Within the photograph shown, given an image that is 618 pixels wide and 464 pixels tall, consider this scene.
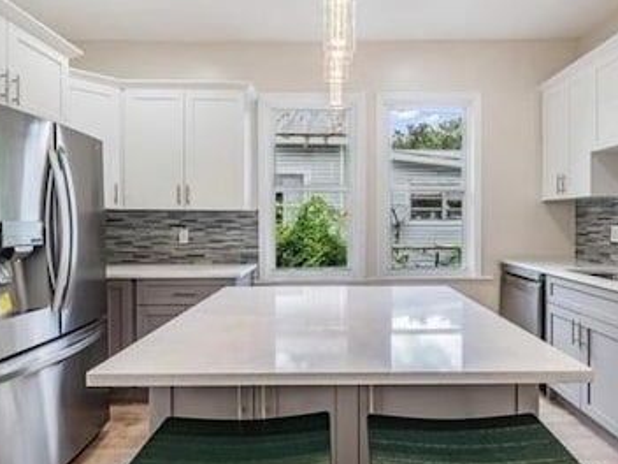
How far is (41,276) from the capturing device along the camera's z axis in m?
2.47

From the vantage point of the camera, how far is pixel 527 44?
4.22 metres

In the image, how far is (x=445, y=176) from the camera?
4427 mm

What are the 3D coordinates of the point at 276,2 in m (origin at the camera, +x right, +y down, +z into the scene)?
(-0.20, -1.46, 3.55)

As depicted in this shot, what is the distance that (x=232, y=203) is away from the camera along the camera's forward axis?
4.02 metres

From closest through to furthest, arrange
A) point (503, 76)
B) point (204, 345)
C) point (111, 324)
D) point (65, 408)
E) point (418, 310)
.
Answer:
1. point (204, 345)
2. point (418, 310)
3. point (65, 408)
4. point (111, 324)
5. point (503, 76)

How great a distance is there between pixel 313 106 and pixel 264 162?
1.93 feet

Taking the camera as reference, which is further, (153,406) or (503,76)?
(503,76)

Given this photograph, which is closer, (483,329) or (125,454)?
(483,329)

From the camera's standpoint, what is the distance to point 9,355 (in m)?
2.26

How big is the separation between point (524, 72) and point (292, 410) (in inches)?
143

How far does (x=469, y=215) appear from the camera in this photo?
4.40 metres

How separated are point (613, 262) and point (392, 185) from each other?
5.54 feet

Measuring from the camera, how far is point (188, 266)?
421cm

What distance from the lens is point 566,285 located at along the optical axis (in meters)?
3.21

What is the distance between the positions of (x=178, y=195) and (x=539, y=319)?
2609 millimetres

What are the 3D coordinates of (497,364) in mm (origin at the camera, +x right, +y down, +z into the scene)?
(436, 306, 1261)

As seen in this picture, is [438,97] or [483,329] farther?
[438,97]

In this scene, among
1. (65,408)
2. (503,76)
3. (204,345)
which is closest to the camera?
(204,345)

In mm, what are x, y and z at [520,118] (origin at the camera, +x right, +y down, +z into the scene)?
(1661, -889, 4263)

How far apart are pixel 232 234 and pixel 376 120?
1439 millimetres

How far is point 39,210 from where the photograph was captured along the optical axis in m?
2.43

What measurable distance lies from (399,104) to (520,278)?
1.62 meters
